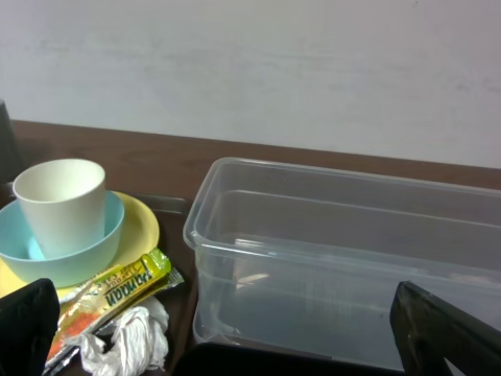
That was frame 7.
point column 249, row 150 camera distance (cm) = 60
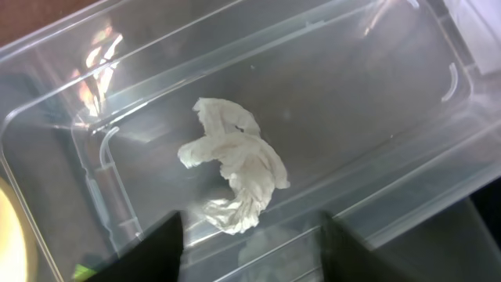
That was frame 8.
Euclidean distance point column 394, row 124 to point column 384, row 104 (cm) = 2
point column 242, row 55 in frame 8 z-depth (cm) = 21
